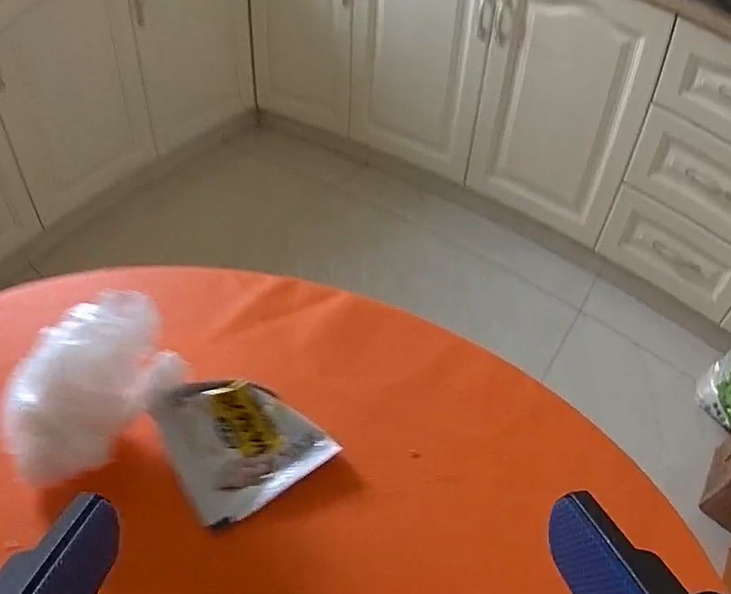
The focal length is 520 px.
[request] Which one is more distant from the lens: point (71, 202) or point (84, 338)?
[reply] Point (71, 202).
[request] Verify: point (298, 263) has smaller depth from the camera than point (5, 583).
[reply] No.
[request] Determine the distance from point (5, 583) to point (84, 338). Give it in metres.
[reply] Approximately 0.11 m.
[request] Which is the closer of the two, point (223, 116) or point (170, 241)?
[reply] Point (170, 241).
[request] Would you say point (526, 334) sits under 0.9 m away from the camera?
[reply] No.
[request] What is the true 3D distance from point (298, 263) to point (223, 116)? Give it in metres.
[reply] Approximately 0.72 m.
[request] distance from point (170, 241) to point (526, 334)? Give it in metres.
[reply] Approximately 0.97 m.
